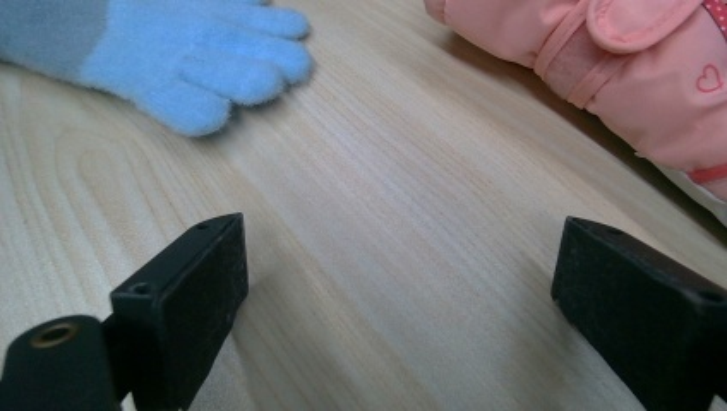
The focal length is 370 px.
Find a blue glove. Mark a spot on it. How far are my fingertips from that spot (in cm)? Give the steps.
Where the fingertips would meet: pixel (392, 233), depth ≈ 11.2 cm
Blue glove: pixel (184, 59), depth ≈ 13.2 cm
Ahead = object depth - fingertip depth = 13.2 - 11.2 = 2.0 cm
Right of the fingertips ≈ -7.2 cm
Down from the fingertips ≈ -6.1 cm
Distance = √(ahead² + right² + down²) = √(2.0² + (-7.2)² + (-6.1)²) = 9.6 cm
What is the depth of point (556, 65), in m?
0.12
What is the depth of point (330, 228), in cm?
11.2
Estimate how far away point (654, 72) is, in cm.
9.7
